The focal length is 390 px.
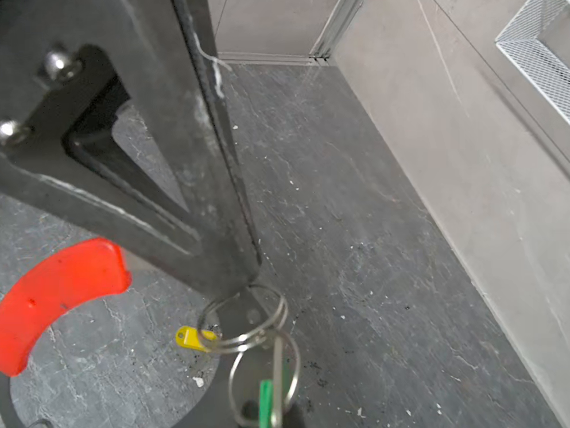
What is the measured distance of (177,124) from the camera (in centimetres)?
8.4

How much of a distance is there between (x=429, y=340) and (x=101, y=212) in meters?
0.590

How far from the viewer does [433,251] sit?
702 millimetres

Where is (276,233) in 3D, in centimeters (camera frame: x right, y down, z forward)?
(-1.5, 2.7, 57.4)

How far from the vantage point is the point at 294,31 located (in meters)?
0.856

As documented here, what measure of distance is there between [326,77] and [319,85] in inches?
1.61

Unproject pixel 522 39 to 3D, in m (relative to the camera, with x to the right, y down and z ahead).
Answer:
(0.337, -0.233, 0.551)

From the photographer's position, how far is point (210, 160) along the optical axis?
0.090 m

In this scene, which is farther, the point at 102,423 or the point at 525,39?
the point at 525,39

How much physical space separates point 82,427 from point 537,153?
0.696 meters

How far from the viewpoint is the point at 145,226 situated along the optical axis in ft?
0.319

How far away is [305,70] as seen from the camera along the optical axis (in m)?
0.830

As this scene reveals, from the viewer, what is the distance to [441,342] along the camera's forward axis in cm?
60.3

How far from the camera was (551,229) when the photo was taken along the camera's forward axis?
2.016 feet

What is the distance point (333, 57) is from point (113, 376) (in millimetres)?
795

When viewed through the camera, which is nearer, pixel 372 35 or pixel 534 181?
pixel 534 181

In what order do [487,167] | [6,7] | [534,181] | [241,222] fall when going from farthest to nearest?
[487,167], [534,181], [241,222], [6,7]

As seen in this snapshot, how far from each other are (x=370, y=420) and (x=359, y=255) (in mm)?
220

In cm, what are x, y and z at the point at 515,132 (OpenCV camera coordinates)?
(37.4, -12.4, 63.6)

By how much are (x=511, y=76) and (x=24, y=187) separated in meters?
0.715

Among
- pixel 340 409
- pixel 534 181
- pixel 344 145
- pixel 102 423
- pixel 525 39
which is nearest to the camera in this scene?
pixel 102 423

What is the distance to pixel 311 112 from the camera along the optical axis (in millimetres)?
763

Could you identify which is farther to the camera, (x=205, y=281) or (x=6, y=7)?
(x=205, y=281)
